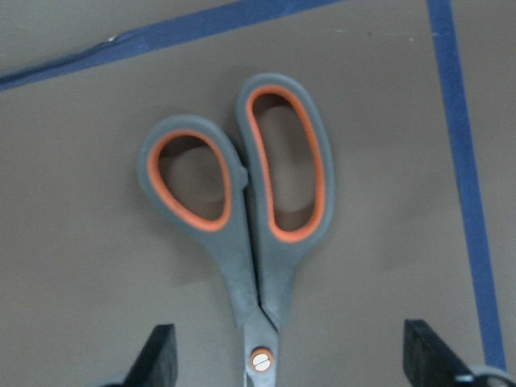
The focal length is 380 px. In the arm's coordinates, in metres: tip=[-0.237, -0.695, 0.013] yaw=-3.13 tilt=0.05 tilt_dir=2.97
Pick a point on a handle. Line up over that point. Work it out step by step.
Handle: at (282, 249)
Spot straight below the gripper: (285, 321)
Error right in the picture ≈ -0.001 m
Error up in the picture ≈ 0.035 m
Picture right, in the arm's axes = (cos(yaw), sin(yaw)) = (cos(-3.13), sin(-3.13)) = (-1.000, -0.012)
Picture up, in the arm's axes = (-sin(yaw), cos(yaw)) = (0.012, -1.000)
Move = error right × picture right + error up × picture up = -0.001 × (-1.000, -0.012) + 0.035 × (0.012, -1.000) = (0.001, -0.035) m
Goal = tip + move = (-0.237, -0.695) + (0.001, -0.035) = (-0.236, -0.730) m
Distance to move = √(0.001² + (-0.035)²) = 0.035 m
Already lined up (within 0.02 m)? 0.035 ≥ 0.02, so no
